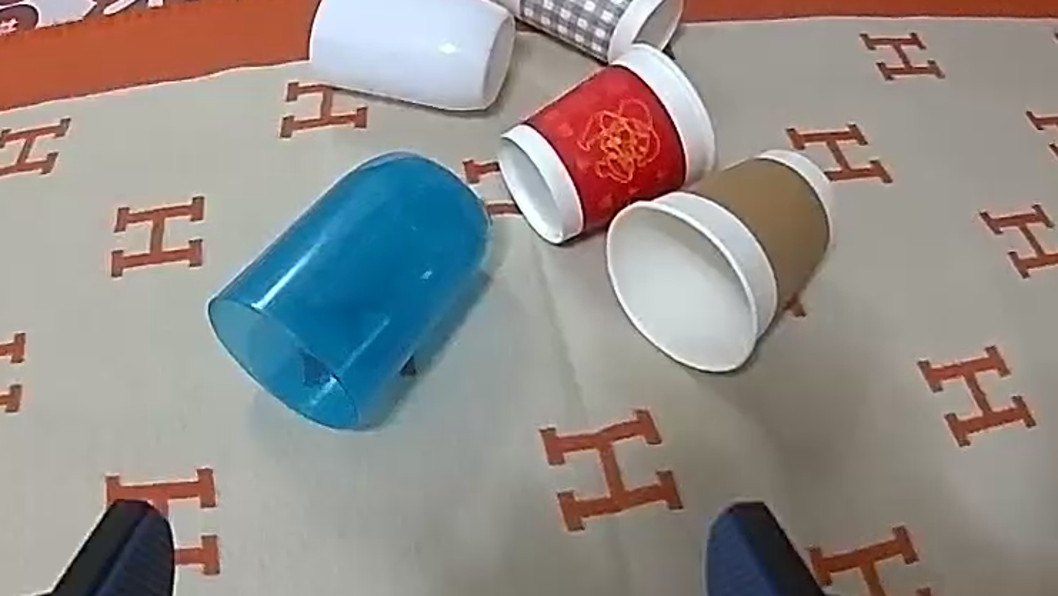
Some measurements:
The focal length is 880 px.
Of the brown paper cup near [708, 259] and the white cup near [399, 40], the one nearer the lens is the brown paper cup.
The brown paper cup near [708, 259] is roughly 67 mm across.
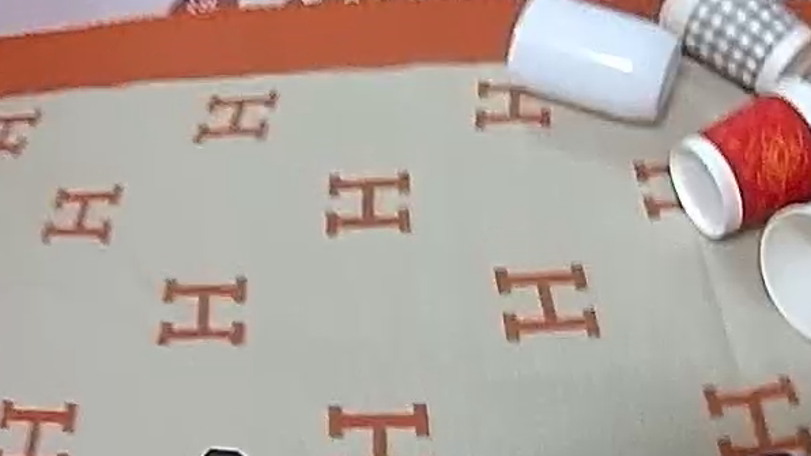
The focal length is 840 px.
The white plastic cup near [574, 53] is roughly 66 mm across.
